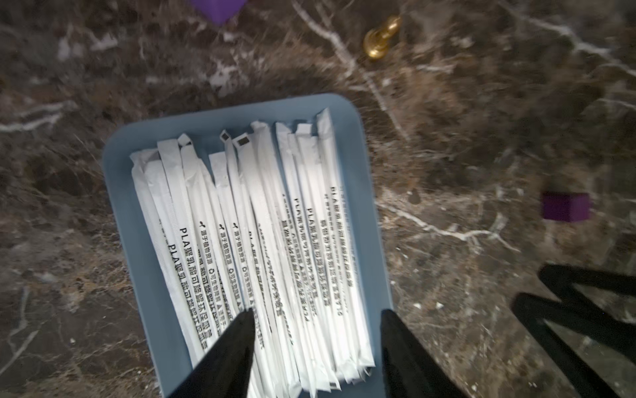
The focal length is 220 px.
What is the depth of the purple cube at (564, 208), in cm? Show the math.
Real size ≈ 3.2 cm
Edges: (564, 221), (566, 192)
Apparent size = sqrt((566 - 564)^2 + (221 - 192)^2) = 29 px
Distance from the camera = focal length * real size / apparent size = 220 * 3.2 / 29 = 24.3 cm
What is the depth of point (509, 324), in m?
0.273
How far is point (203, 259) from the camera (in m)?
0.190
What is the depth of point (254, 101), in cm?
20.3
